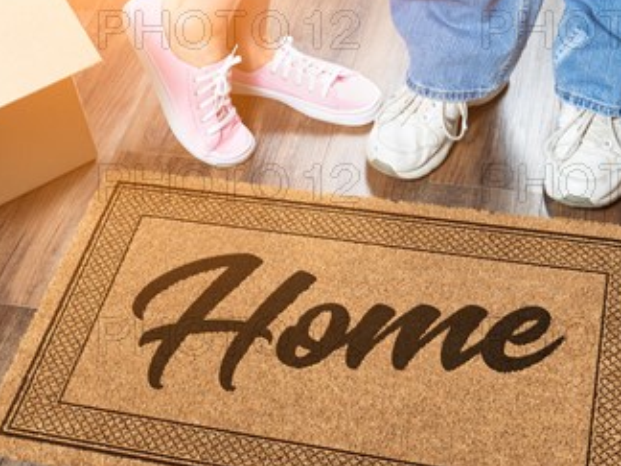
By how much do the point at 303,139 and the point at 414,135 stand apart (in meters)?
0.16

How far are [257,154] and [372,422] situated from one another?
1.46 feet

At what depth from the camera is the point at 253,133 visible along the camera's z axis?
1.41 meters

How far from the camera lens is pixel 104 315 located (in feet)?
3.92

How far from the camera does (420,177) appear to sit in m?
1.33

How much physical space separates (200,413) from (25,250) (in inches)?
13.4

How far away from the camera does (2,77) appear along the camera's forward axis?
1144mm

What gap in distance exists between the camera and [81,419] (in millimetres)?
1103

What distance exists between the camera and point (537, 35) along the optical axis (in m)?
1.51

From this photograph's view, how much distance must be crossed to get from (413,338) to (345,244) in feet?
0.53

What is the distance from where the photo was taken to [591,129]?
128 cm

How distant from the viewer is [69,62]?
116 centimetres

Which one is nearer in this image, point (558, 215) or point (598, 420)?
point (598, 420)

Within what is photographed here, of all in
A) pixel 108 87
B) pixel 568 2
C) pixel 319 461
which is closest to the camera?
pixel 319 461

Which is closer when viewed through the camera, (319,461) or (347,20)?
(319,461)

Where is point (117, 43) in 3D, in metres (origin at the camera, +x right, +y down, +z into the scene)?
(-0.29, -0.28, 1.55)

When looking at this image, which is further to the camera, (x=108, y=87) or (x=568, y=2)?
(x=108, y=87)

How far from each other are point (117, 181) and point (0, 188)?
0.15 metres

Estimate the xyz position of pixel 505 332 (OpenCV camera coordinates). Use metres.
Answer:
(0.21, 0.11, 1.15)

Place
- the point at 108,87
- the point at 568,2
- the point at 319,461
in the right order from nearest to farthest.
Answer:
the point at 319,461 < the point at 568,2 < the point at 108,87

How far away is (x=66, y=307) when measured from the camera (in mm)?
1204

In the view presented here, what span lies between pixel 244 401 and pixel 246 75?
0.51 m

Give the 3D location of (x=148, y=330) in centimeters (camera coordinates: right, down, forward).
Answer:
(-18, 11, 118)
